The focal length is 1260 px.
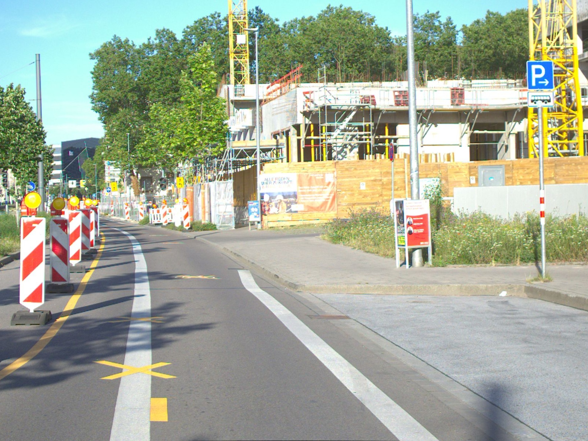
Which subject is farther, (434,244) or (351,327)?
(434,244)

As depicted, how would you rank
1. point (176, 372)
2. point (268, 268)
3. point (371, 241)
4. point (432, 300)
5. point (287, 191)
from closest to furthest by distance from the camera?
point (176, 372)
point (432, 300)
point (268, 268)
point (371, 241)
point (287, 191)

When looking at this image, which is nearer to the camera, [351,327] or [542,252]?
[351,327]

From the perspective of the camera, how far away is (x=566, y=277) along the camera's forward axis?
18.8 m

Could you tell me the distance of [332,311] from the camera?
17056mm

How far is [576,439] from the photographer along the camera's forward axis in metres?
7.94

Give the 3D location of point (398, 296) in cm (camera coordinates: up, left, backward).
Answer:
(-113, -156, -1882)

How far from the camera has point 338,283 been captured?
20002mm

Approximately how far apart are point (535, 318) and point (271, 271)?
38.3ft

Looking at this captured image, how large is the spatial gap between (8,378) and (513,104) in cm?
6482

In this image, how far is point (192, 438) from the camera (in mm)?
8043

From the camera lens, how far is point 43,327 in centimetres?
1459

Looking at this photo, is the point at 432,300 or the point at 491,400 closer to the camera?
the point at 491,400

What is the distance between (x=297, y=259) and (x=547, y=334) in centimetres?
1470

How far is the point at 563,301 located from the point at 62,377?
26.9 feet

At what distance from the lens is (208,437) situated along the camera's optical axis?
800 cm

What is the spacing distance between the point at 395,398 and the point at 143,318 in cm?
654

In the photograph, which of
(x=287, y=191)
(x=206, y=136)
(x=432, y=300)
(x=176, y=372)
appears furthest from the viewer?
(x=206, y=136)

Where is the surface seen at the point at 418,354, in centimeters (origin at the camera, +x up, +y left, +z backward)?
(-129, -120, -1224)

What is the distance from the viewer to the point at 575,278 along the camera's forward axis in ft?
61.1

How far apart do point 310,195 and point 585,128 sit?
879 inches

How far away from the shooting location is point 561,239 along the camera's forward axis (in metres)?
22.4

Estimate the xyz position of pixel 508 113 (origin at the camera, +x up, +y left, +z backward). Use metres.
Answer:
(6.34, -12.76, -75.00)
